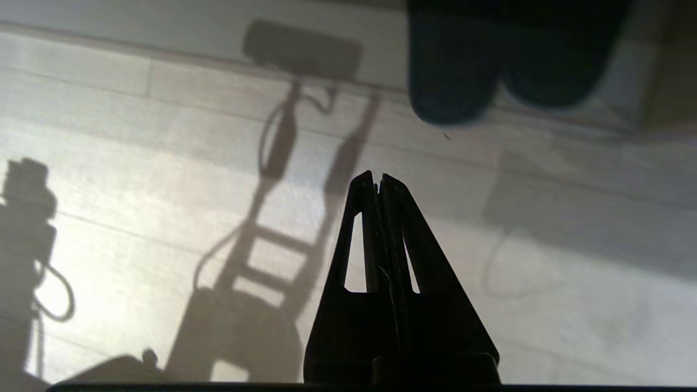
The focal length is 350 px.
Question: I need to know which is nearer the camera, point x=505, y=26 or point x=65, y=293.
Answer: point x=505, y=26

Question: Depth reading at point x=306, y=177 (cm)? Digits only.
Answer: 45.4

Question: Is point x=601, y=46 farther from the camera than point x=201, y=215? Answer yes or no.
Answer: no

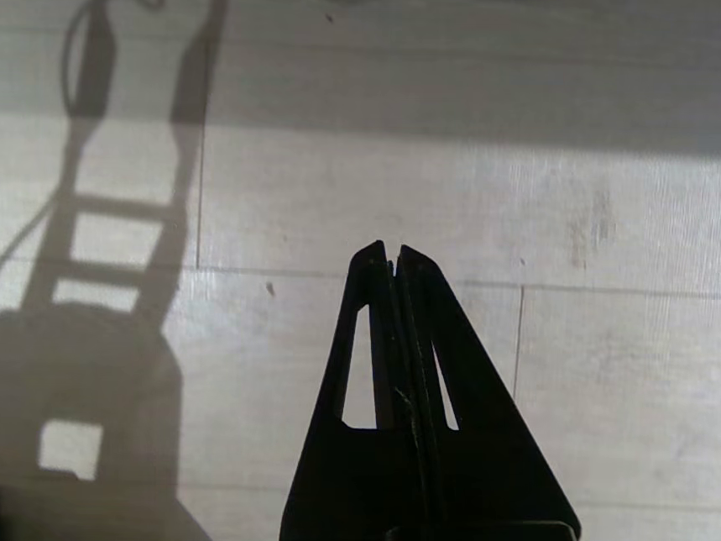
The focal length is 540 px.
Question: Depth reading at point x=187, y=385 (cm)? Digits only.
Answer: 48.0

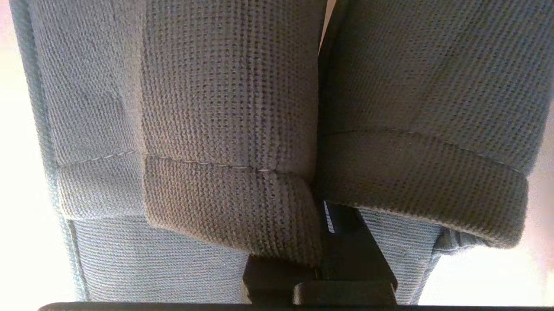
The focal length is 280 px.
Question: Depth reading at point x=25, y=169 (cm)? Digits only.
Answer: 20.1

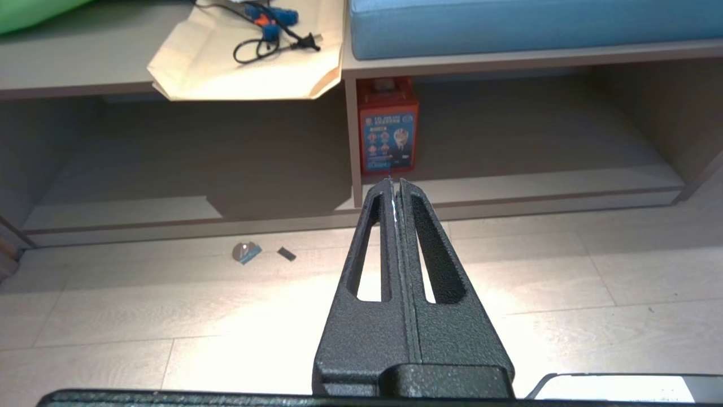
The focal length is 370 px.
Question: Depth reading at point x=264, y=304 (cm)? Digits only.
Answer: 79.8

